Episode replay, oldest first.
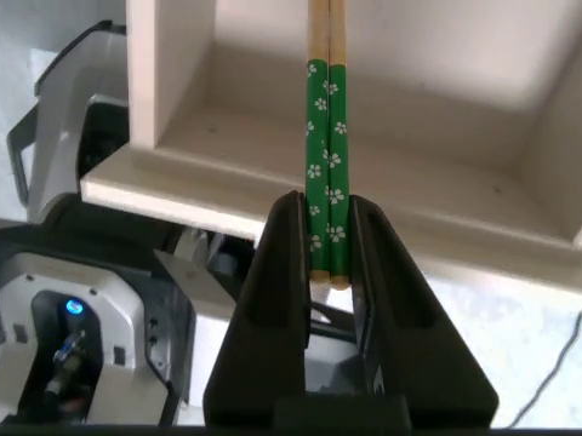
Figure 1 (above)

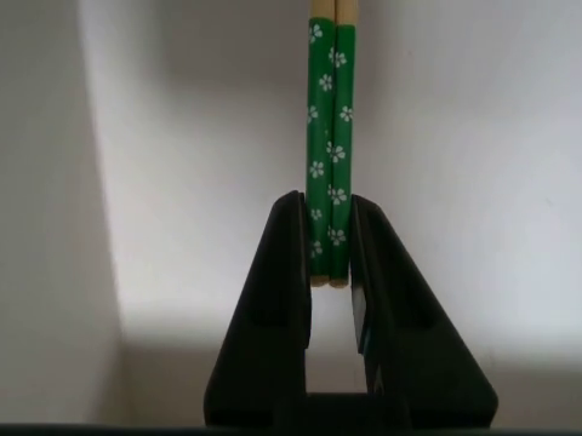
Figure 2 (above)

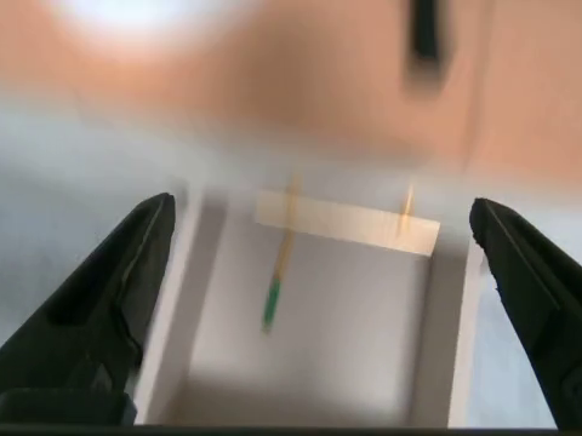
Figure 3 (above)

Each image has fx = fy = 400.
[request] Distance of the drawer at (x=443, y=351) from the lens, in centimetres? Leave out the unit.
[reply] 48.4
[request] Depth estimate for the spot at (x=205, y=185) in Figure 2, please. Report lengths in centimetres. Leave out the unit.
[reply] 19.5
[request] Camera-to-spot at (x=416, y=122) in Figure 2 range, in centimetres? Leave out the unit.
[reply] 18.1
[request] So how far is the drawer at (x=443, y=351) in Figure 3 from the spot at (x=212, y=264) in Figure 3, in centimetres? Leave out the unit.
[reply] 33.5
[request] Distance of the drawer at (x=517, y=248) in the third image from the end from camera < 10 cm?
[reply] no
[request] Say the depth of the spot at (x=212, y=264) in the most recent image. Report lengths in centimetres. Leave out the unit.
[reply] 58.8
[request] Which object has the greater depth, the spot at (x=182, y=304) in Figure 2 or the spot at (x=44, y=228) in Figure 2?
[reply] spot at (x=182, y=304) in Figure 2
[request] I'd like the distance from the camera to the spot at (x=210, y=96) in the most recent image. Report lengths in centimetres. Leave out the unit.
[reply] 20.8
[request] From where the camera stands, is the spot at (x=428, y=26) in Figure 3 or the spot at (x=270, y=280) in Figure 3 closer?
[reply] spot at (x=428, y=26) in Figure 3
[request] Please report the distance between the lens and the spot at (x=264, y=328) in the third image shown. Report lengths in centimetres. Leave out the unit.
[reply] 58.7
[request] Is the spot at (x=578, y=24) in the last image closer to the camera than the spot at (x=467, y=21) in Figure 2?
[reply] no
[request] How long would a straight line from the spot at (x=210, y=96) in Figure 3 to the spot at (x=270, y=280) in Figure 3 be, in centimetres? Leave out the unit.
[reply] 42.1
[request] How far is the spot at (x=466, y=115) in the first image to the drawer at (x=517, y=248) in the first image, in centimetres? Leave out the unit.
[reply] 16.1
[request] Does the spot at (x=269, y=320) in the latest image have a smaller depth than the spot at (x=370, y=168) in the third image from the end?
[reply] no
